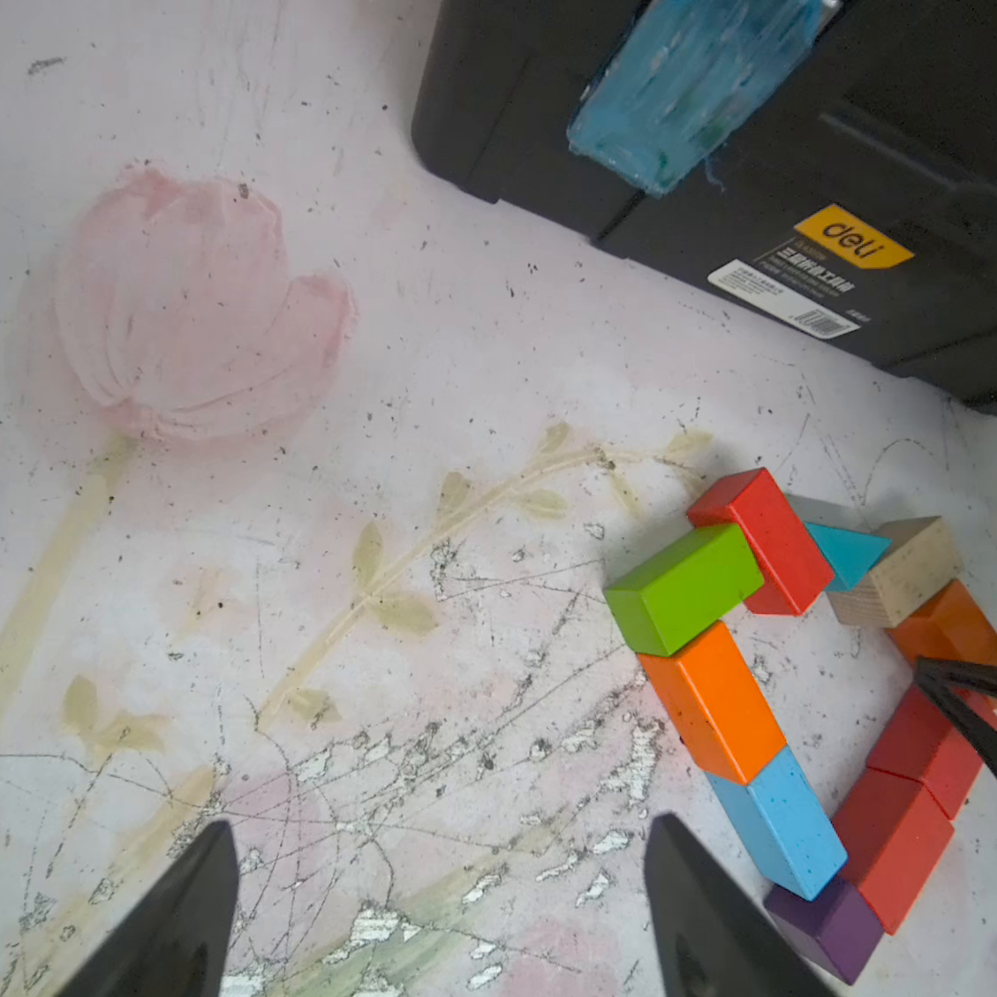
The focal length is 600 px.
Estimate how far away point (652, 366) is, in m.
0.298
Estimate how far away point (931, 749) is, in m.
0.288
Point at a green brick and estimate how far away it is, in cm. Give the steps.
Position in the image: (698, 576)
Opposite edges: (622, 633), (749, 545)
Size in the image = sqrt((749 - 622)^2 + (633 - 545)^2) = 155 px
Physical size ≈ 6.7 cm
Distance = focal length * physical size / size in the image = 600 * 6.7 / 155 = 25.9 cm
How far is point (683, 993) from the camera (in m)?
0.083
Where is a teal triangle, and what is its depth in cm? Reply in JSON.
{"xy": [852, 549], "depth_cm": 28.3}
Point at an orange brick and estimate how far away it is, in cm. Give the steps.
Position in the image: (705, 682)
Opposite edges: (685, 648), (755, 776)
Size in the image = sqrt((755 - 685)^2 + (776 - 648)^2) = 146 px
Physical size ≈ 6.0 cm
Distance = focal length * physical size / size in the image = 600 * 6.0 / 146 = 24.7 cm
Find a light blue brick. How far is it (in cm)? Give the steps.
Position in the image: (775, 811)
Opposite edges: (756, 777), (818, 893)
Size in the image = sqrt((818 - 756)^2 + (893 - 777)^2) = 132 px
Physical size ≈ 5.5 cm
Distance = focal length * physical size / size in the image = 600 * 5.5 / 132 = 25.0 cm
